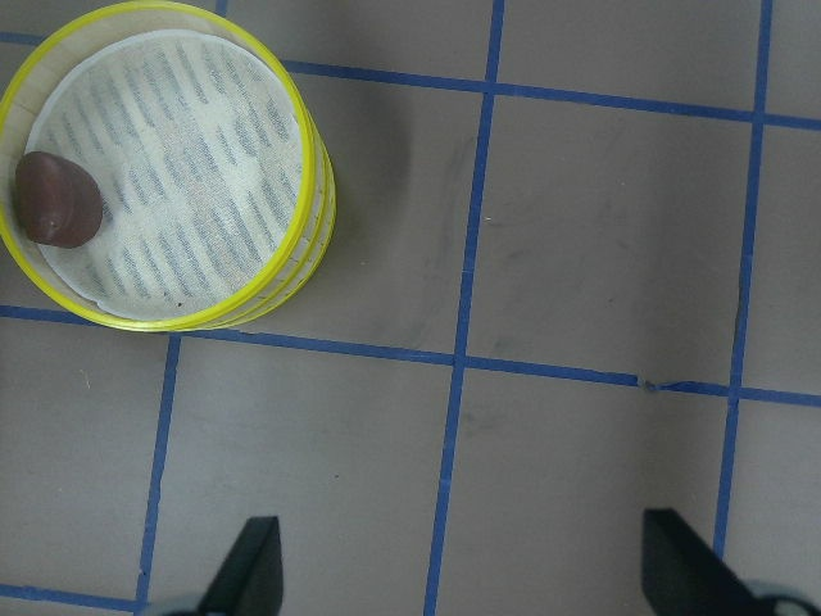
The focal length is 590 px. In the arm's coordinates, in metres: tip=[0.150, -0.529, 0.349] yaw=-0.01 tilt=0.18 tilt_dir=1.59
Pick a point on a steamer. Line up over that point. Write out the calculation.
Steamer: at (322, 218)
Going straight down, the gripper lands at: (432, 410)
Offset right in the image ~ -0.084 m
Offset up in the image ~ 0.152 m
Image right, in the arm's axes = (cos(yaw), sin(yaw)) = (cos(-0.01), sin(-0.01)) = (1.000, -0.010)
Image up, in the arm's axes = (-sin(yaw), cos(yaw)) = (0.010, 1.000)
Move = offset right * image right + offset up * image up = -0.084 * (1.000, -0.010) + 0.152 * (0.010, 1.000) = (-0.082, 0.153) m
Target = tip + move = (0.150, -0.529) + (-0.082, 0.153) = (0.068, -0.376) m
Length of the move = sqrt((-0.082)**2 + 0.153**2) = 0.174 m
Lined up already (within 0.02 m)? 0.174 >= 0.02, so no
